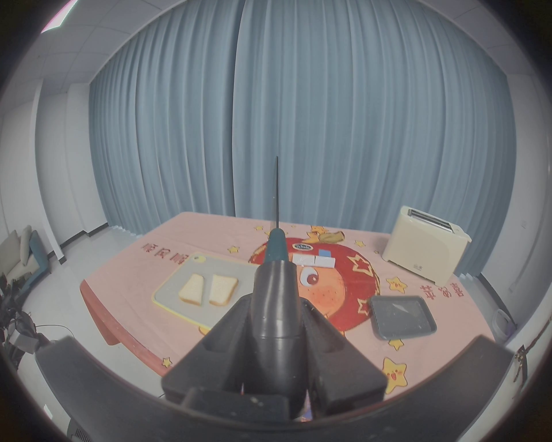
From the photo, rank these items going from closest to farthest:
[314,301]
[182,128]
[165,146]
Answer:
1. [314,301]
2. [182,128]
3. [165,146]

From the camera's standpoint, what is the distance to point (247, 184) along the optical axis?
3.582 ft

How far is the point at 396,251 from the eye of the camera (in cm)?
37.1

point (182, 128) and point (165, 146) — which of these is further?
point (165, 146)

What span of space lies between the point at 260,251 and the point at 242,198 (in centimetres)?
75.1

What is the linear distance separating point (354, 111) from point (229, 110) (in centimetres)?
84.5

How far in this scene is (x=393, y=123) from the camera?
2.397 ft

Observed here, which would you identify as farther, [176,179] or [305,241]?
[176,179]

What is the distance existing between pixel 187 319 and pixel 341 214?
1.087 meters

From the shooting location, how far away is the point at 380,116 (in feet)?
2.403

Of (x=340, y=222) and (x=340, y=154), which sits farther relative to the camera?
(x=340, y=222)

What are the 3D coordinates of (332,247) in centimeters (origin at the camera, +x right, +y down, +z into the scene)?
(18.7, 8.9, 47.6)

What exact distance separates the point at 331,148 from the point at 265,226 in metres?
0.709

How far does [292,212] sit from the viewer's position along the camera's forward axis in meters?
1.137

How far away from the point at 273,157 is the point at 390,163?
846 mm

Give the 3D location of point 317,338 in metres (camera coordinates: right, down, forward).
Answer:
(0.018, 0.050, 0.052)

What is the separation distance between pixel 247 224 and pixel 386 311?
541mm

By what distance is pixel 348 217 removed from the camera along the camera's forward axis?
3.522ft

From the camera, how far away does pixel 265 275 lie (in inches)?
2.77

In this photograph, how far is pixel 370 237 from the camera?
1.761 feet

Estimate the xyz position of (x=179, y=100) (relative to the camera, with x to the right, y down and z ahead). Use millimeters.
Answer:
(-794, -987, 873)

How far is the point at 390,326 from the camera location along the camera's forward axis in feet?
0.680

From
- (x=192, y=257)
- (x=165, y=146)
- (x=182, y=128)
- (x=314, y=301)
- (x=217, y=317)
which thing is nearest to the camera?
(x=217, y=317)
